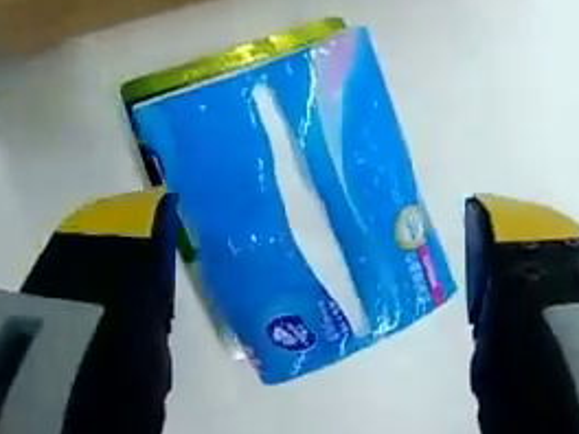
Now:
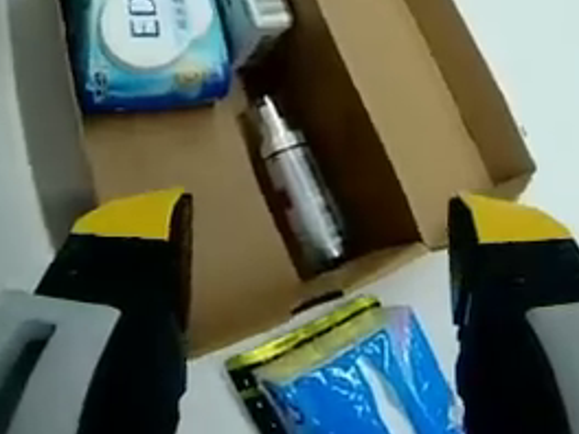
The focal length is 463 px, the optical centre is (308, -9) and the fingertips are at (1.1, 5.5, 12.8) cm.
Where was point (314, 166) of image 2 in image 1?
out of view
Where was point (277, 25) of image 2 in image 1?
out of view
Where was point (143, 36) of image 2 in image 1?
out of view
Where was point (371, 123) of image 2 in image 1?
out of view
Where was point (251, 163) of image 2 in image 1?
out of view
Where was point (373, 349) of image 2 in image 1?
[287, 75]
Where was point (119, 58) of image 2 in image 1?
out of view
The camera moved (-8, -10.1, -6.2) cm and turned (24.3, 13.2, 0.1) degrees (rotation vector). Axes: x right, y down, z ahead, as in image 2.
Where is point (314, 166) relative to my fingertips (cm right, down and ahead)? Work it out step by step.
In image 1: out of view, so can't triangulate
Depth ~ 28.7 cm
Right of the camera ~ 0.4 cm
Down from the camera ~ 11.4 cm
Offset = (right, down, depth) - fingertips = (0.4, 11.4, 28.7) - (1.1, 5.5, 12.8) = (-0.7, 5.9, 15.9) cm
Would closing now pinch that exact spot? no
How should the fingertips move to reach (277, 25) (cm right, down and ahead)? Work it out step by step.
In image 1: out of view, so can't triangulate
Depth ~ 29.8 cm
Right of the camera = (x - centre x) * depth / focal length = (277 - 308) * 29.8 / 463 = -2.0 cm
Down from the camera = (y - centre y) * depth / focal length = (25 - (-9)) * 29.8 / 463 = 2.2 cm
Offset = (right, down, depth) - fingertips = (-2.0, 2.2, 29.8) - (1.1, 5.5, 12.8) = (-3.1, -3.3, 17.0) cm
Would closing now pinch that exact spot? no
